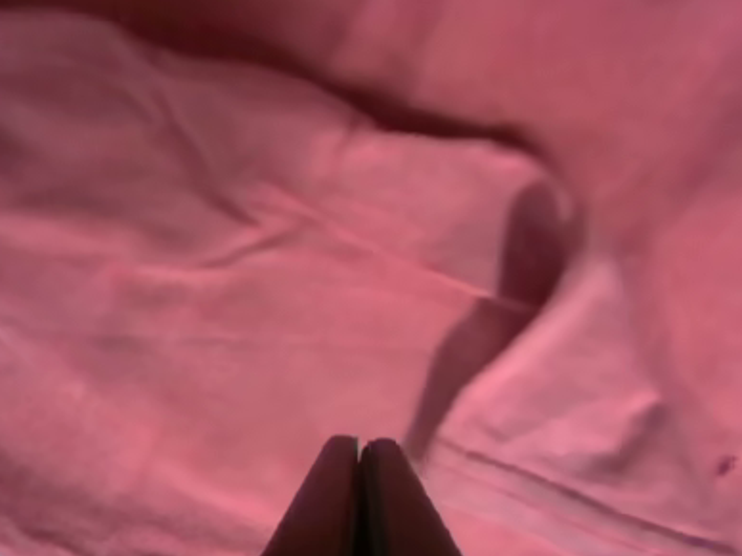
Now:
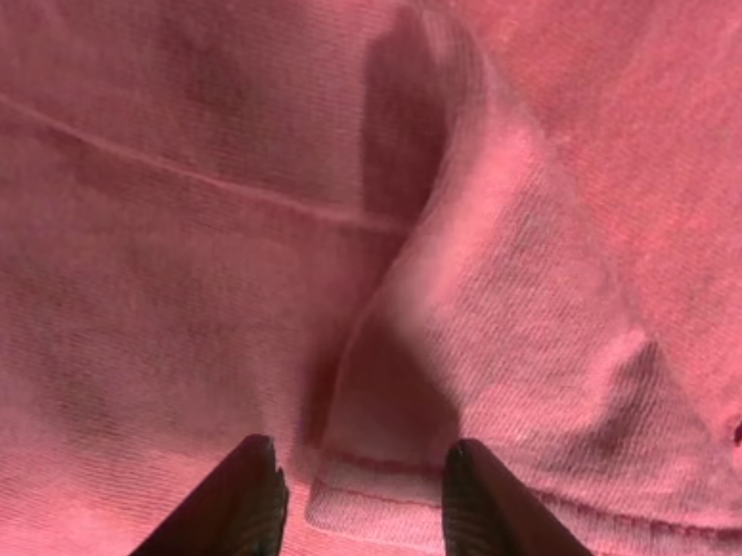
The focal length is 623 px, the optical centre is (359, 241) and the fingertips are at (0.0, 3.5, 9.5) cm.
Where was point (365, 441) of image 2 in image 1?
[463, 438]
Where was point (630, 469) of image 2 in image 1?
[631, 484]
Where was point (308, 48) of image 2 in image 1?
[478, 194]
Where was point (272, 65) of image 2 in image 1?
[453, 201]
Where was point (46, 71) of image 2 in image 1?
[315, 185]
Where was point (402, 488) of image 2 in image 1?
[481, 472]
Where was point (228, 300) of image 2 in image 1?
[400, 336]
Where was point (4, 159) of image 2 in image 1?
[276, 232]
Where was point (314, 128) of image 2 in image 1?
[474, 241]
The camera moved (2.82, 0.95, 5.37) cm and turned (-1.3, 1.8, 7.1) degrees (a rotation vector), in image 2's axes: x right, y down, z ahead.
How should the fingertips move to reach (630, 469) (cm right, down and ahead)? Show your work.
Same point in image 1: (631, 484)
Lens distortion: small
With the camera's turn undone = (631, 484) rotated by (1.3, -1.8, -7.1) degrees = (632, 431)
Parallax in y = 431 - 469 = -38 px
Pixels from centre = 431 - 241 = 190 px
Depth = (focal length * move down - pixels from centre * move ahead) / parallax = (623 * 0.95 - 190 * 5.37) / (-38) = (591.85 - 1020.3) / (-38) = -428.45 / (-38) = 11.3 cm
Right of the camera = (x - centre x) * depth / focal length = (630 - 359) * 11.3 / 623 = 4.9 cm
Down from the camera = (y - centre y) * depth / focal length = (469 - 241) * 11.3 / 623 = 4.1 cm
Offset = (right, down, depth) - fingertips = (4.9, 4.1, 11.3) - (0.0, 3.5, 9.5) = (4.9, 0.6, 1.8) cm
Between the fingers? maybe
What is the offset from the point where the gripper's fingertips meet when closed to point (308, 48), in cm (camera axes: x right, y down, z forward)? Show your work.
Same point in image 1: (478, 194)
Lens distortion: small
With the camera's turn undone = (478, 194) rotated by (1.3, -1.8, -7.1) degrees = (451, 167)
Parallax in x = 451 - 308 = 143 px
Pixels from centre = 451 - 359 = 92 px
Depth = (focal length * move right - pixels from centre * move ahead) / parallax = (623 * 2.82 - 92 * 5.37) / 143 = (1756.86 - 494.04) / 143 = 1262.82 / 143 = 8.8 cm
Right of the camera = (x - centre x) * depth / focal length = (308 - 359) * 8.8 / 623 = -0.7 cm
Down from the camera = (y - centre y) * depth / focal length = (48 - 241) * 8.8 / 623 = -2.7 cm
Offset = (right, down, depth) - fingertips = (-0.7, -2.7, 8.8) - (0.0, 3.5, 9.5) = (-0.7, -6.2, -0.7) cm
Between the fingers? no
